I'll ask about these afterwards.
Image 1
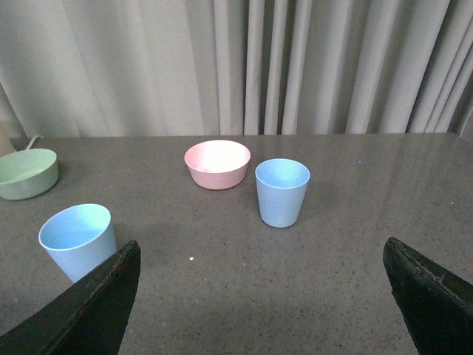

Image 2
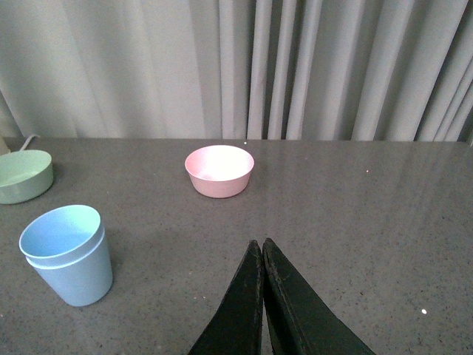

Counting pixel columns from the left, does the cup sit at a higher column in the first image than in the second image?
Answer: yes
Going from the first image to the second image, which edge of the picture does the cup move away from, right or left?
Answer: right
